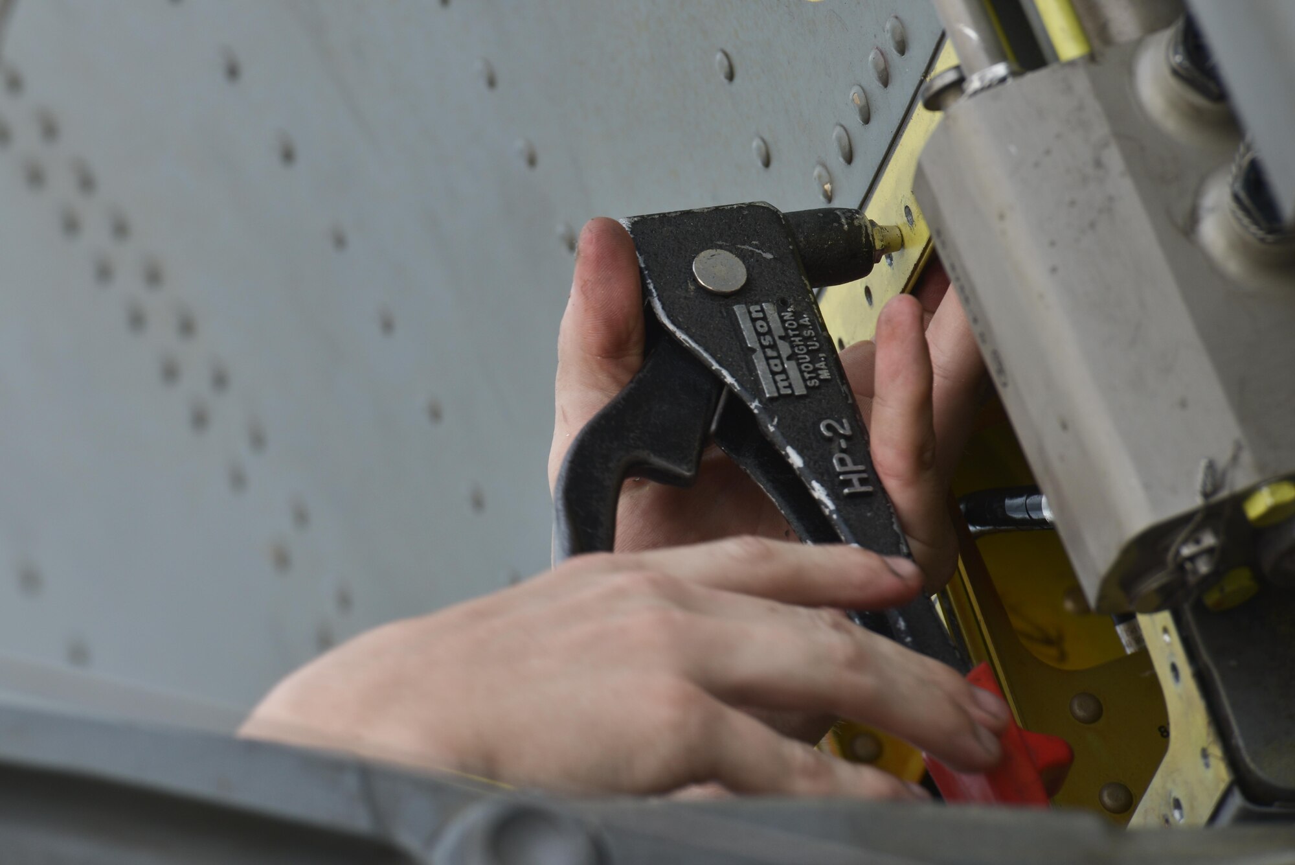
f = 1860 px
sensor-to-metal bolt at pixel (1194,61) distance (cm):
39
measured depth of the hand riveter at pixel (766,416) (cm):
51
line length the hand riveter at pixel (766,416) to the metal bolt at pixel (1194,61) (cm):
16
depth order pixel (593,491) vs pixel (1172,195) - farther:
pixel (593,491)
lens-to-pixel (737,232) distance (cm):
54
